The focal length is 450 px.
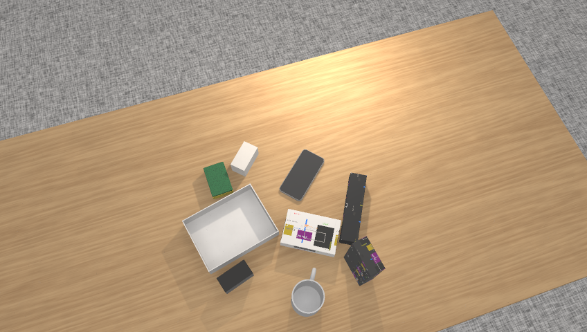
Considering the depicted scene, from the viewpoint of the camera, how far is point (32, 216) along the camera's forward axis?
1.213 m

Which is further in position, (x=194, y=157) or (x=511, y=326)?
(x=511, y=326)

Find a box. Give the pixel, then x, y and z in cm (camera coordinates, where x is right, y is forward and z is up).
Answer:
[311, 232], at (4.6, 117.5, -17.5)

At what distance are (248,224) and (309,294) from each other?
244 millimetres

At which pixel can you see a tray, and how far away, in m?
(230, 228), 1.206 m

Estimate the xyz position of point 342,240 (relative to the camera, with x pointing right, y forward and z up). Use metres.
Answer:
(0.129, 1.166, -0.193)

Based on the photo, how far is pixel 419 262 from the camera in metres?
1.183

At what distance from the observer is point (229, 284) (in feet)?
3.663

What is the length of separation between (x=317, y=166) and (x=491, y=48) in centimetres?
71.1

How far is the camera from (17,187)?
4.082 ft

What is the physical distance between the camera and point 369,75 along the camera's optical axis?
1.404 metres

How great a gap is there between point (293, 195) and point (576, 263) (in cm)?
77.5

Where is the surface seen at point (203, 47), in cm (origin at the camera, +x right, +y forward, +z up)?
(-45.3, 224.7, 59.5)

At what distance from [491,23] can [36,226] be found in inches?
59.67

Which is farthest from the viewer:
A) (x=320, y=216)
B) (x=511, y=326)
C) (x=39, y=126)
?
(x=39, y=126)

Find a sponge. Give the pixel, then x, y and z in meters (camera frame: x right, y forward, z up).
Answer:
(218, 180), at (-0.206, 1.233, -0.039)

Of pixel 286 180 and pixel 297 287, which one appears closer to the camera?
pixel 297 287

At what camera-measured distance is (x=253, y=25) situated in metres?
2.305

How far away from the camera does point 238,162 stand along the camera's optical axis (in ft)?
4.052

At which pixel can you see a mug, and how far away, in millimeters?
[307,296], 1141 millimeters

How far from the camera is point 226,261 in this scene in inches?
44.90
